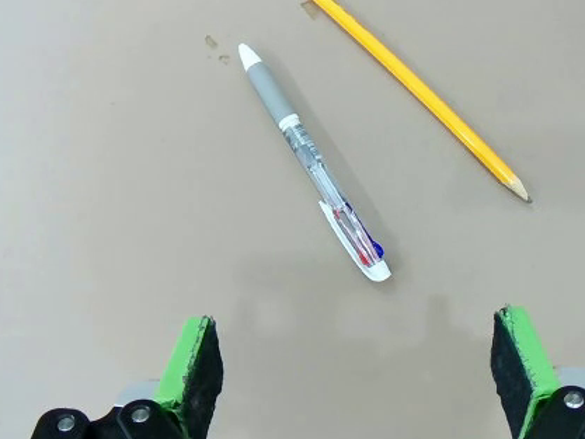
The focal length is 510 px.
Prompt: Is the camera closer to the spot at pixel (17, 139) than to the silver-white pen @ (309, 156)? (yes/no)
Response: No

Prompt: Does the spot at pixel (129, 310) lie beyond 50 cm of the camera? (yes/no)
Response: No

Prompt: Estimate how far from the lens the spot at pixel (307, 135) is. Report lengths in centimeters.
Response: 24.7

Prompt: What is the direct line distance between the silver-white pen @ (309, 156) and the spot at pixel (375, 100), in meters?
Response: 0.044

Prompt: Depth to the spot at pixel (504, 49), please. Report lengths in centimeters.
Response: 23.1

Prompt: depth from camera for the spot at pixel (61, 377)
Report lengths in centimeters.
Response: 28.4

